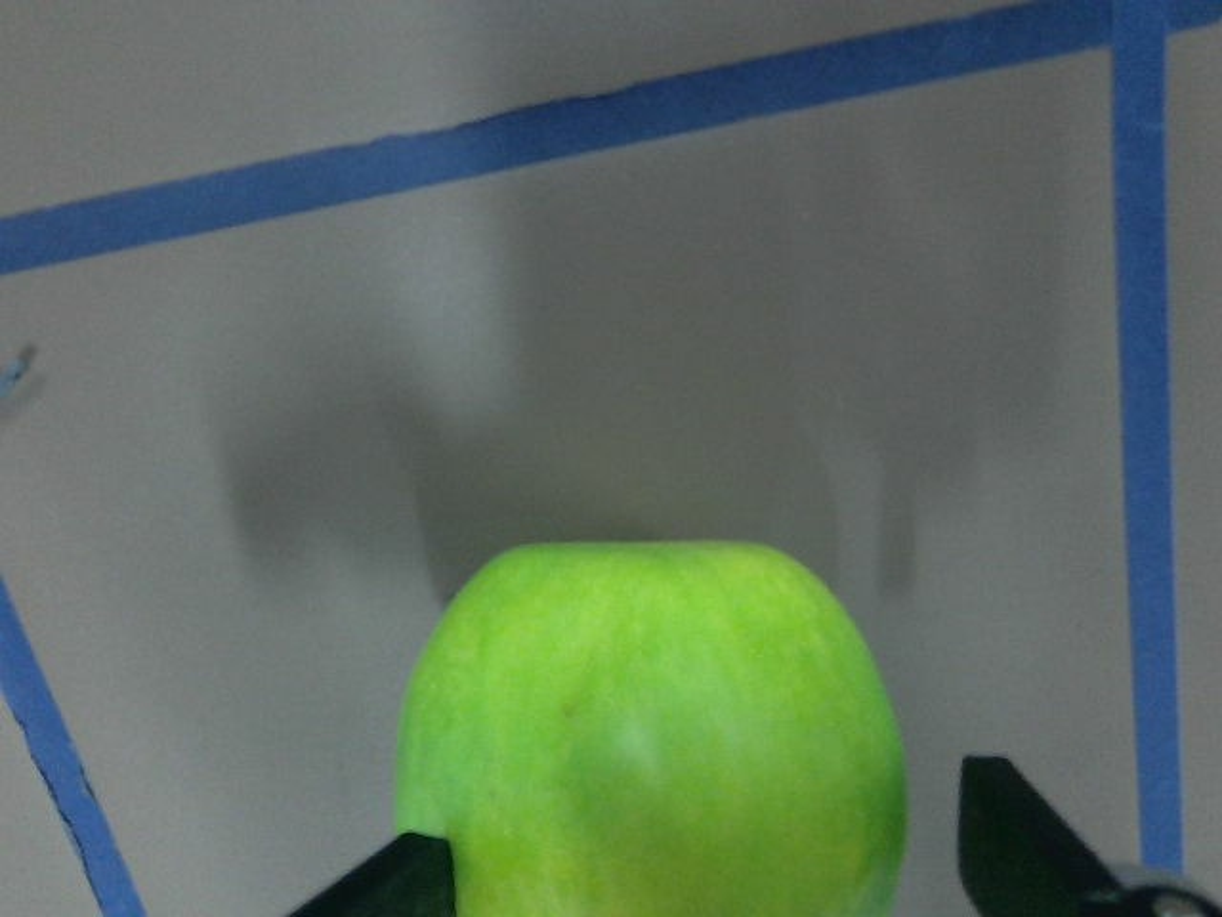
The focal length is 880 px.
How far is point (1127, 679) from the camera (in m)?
0.19
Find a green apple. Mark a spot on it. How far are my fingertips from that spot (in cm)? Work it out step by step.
Where the fingertips would meet: at (684, 778), depth ~ 16.0 cm
Green apple: at (652, 730), depth ~ 13.0 cm
Ahead = object depth - fingertip depth = 13.0 - 16.0 = -3.0 cm
Right of the fingertips ~ -0.7 cm
Down from the fingertips ~ -1.8 cm
Distance = sqrt(ahead**2 + right**2 + down**2) = sqrt((-3.0)**2 + (-0.7)**2 + (-1.8)**2) = 3.6 cm
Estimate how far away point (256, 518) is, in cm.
17.4
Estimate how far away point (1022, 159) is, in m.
0.16
